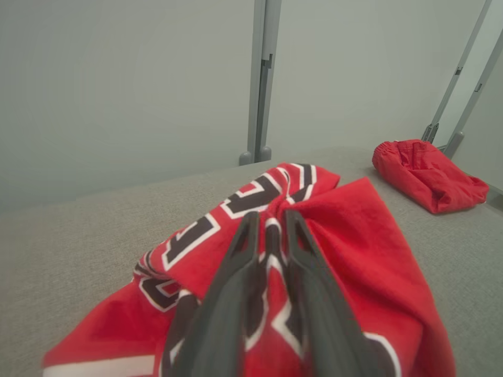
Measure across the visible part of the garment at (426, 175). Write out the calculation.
True size ≈ 16.4 cm
Edge pixels: (382, 143), (471, 207)
Size in the image = √((471 − 382)² + (207 − 143)²) = 110 px
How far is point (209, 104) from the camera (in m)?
0.63
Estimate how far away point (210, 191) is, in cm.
35.6
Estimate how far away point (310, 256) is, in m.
0.08
